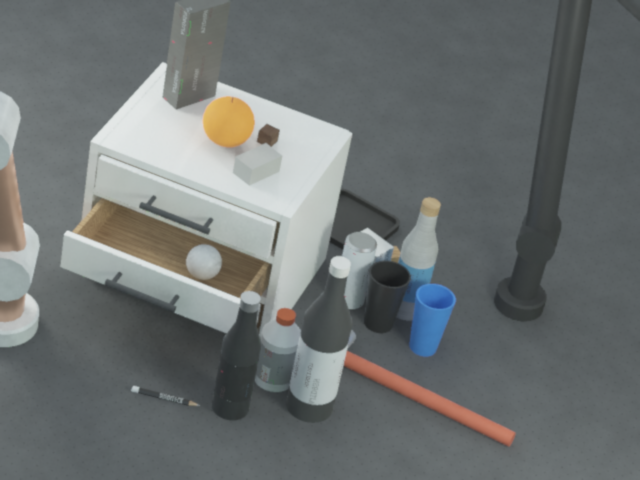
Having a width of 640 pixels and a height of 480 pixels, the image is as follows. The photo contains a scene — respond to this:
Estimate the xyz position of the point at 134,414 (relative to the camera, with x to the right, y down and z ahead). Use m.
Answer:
(-0.289, 0.272, 3.221)

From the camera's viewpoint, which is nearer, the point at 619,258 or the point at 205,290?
the point at 205,290

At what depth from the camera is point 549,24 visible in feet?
14.152

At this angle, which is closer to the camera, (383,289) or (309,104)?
(383,289)

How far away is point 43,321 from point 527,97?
1.205 metres

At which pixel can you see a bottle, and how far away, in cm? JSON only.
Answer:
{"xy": [321, 349], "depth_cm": 317.4}

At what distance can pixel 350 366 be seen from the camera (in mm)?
3369

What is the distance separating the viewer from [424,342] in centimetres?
341.5

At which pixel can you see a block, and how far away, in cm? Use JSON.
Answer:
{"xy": [257, 164], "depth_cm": 326.2}

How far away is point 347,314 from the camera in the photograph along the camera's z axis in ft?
10.382

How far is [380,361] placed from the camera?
3.411m

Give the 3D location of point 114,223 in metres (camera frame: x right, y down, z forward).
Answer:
(-0.340, -0.027, 3.411)

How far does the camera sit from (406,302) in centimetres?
347.8

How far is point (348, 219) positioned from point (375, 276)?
0.855ft

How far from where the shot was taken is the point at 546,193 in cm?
339.7

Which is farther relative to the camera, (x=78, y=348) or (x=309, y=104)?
(x=309, y=104)

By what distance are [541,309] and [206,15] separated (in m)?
0.778

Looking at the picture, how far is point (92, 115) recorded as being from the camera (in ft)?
12.493

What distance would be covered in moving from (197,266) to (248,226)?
0.118 m
